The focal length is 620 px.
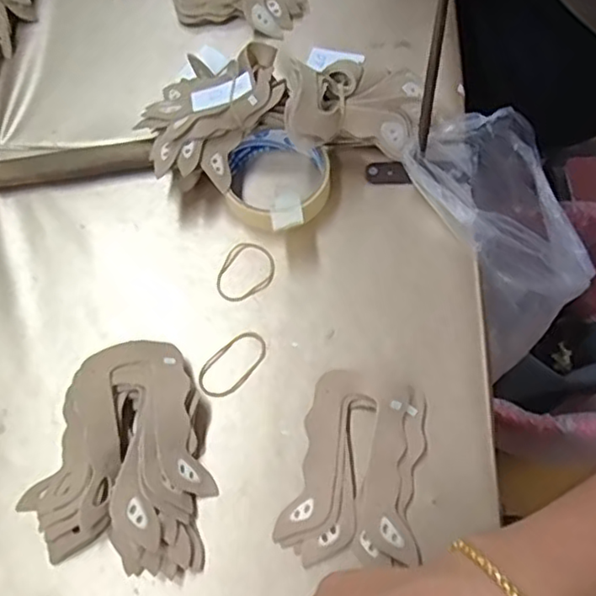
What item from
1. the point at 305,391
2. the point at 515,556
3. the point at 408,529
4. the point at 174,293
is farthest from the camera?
the point at 174,293

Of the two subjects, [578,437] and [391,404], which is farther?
[578,437]

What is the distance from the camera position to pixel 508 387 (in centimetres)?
86.4

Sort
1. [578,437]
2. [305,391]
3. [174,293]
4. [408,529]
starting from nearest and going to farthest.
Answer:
[408,529] → [305,391] → [174,293] → [578,437]

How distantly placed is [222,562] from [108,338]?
0.177m

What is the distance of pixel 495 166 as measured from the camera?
55.8cm

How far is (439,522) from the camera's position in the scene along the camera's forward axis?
390 mm

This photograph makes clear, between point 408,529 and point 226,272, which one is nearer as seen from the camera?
point 408,529

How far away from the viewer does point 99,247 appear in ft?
1.615

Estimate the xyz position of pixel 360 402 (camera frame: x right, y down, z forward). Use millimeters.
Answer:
(42, 71, 420)

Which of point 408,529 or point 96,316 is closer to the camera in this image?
point 408,529

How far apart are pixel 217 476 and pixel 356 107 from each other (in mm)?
289

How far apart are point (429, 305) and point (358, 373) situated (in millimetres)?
76

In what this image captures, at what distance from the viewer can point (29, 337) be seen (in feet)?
1.514

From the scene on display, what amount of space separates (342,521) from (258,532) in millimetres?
54

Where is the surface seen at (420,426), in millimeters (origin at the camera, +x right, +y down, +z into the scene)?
(81, 85, 414)

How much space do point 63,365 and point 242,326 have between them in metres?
0.131

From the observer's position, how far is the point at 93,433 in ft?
1.328

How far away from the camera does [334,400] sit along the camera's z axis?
0.422 m

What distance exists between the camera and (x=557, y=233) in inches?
23.50

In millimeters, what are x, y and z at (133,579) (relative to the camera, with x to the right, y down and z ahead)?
(-102, 174, 386)

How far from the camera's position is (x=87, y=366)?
42.4 cm

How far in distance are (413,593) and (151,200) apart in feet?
1.184
